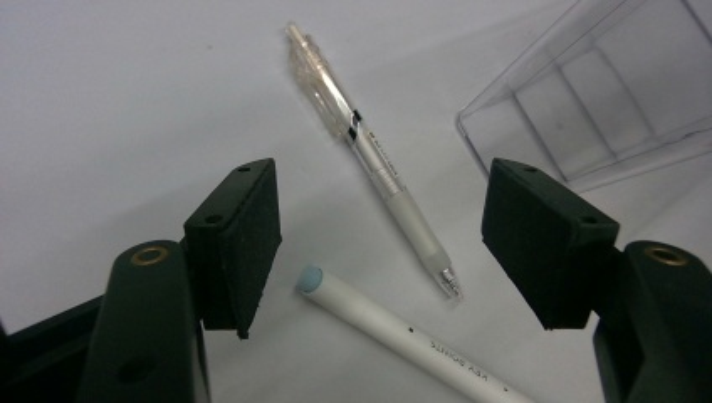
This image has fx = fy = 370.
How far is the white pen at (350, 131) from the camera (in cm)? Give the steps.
Physical size ≈ 15.0 cm
Endpoints: (287, 33), (457, 297)
Size in the image = √((457 − 287)² + (297 − 33)²) = 314 px
Depth = focal length × physical size / size in the image = 370 × 15.0 / 314 = 17.7 cm
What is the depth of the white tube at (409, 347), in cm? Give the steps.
Physical size ≈ 1.3 cm
Endpoints: (404, 357), (420, 331)
Size in the image = √((420 − 404)² + (357 − 331)²) = 31 px
Depth = focal length × physical size / size in the image = 370 × 1.3 / 31 = 15.5 cm
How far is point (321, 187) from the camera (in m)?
0.17
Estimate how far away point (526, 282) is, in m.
0.09
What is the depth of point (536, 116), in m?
0.21
